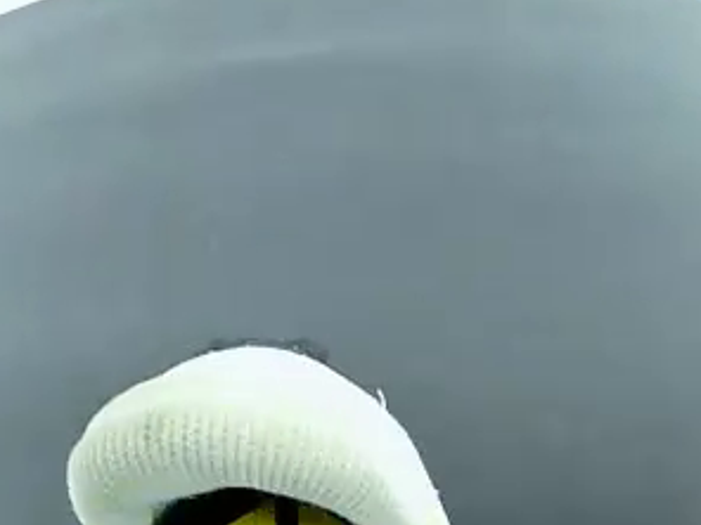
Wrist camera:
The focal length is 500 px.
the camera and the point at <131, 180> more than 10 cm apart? yep
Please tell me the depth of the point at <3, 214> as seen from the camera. 20.2 cm, roughly.
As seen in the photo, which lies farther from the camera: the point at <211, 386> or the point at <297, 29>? Probably the point at <297, 29>.
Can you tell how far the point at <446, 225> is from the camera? Looks like 20.4 cm.
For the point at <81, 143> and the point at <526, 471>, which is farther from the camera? I'd go with the point at <81, 143>.
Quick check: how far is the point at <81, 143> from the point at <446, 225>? Best guess: 18.0 cm.
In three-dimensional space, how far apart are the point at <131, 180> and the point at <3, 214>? Looks like 7.1 cm.
